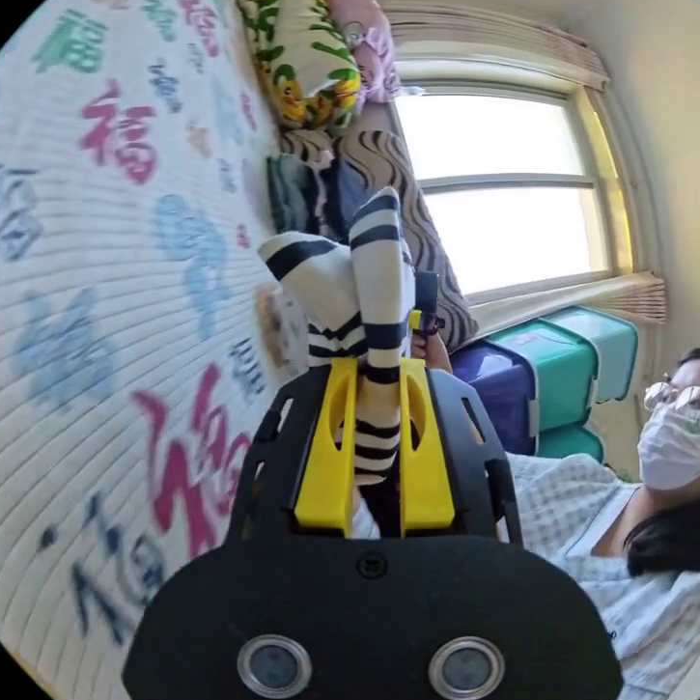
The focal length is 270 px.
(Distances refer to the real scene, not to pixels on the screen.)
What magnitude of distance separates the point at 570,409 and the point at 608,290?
846 mm

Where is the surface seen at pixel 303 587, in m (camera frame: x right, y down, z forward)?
(-0.011, 0.047, 0.041)

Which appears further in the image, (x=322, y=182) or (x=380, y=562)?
(x=322, y=182)

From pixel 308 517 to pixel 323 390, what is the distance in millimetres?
48

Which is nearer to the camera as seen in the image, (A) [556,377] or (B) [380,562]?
(B) [380,562]

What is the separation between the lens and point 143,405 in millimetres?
170

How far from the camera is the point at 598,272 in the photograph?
128.7cm

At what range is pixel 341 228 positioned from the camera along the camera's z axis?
681 mm

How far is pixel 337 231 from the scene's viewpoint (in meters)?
0.70

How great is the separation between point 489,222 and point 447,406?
1648mm

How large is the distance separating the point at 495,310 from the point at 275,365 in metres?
1.08

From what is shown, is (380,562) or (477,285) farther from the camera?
(477,285)

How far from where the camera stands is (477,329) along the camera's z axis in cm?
105.2

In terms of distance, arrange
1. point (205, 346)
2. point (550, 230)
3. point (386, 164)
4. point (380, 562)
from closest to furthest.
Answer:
1. point (380, 562)
2. point (205, 346)
3. point (386, 164)
4. point (550, 230)

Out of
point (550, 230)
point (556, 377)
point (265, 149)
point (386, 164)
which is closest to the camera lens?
point (265, 149)

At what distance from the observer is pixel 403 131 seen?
1056 mm

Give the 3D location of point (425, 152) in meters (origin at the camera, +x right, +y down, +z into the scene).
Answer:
(0.393, -1.106, 1.234)

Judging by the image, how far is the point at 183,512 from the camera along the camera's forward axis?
0.568 ft

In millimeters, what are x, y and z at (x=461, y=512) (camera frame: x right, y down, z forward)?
(27, 42, 58)

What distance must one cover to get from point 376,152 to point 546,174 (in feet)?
3.93

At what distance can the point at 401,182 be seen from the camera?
0.92 metres

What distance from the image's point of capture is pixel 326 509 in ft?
0.21

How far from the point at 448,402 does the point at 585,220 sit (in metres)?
2.13
